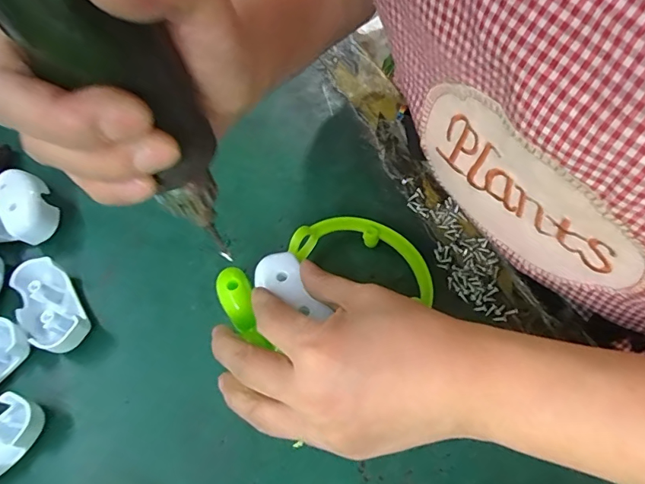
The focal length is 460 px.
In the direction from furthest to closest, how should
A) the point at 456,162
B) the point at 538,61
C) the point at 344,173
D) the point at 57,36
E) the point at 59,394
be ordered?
the point at 344,173, the point at 59,394, the point at 456,162, the point at 538,61, the point at 57,36

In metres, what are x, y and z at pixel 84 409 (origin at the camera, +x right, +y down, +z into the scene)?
(-0.145, 0.103, 0.290)

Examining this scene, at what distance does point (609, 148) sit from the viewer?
0.465ft

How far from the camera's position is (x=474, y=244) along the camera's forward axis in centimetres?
31.2

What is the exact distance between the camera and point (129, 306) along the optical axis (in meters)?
0.322

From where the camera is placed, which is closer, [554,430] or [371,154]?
[554,430]

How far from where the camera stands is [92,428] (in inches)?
11.19

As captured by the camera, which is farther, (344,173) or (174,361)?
(344,173)

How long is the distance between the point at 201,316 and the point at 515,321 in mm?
206

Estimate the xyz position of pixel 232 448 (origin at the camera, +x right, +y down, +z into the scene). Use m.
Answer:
(-0.052, 0.121, 0.271)

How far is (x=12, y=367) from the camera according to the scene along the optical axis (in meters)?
0.301

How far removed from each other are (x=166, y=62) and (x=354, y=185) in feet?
0.716

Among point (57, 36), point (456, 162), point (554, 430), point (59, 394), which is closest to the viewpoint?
point (57, 36)

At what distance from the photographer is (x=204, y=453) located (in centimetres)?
27.3

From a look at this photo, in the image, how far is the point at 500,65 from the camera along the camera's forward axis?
16.5 centimetres

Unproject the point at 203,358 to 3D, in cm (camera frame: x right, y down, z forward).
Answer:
(-7.6, 7.5, 29.9)

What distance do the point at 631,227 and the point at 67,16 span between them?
0.190 m

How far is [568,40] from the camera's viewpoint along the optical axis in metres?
0.144

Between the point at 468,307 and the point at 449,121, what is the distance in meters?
0.127

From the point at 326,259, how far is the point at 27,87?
214mm

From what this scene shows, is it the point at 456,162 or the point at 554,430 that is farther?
the point at 456,162

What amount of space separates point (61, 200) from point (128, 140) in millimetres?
247

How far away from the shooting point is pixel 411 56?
227 mm
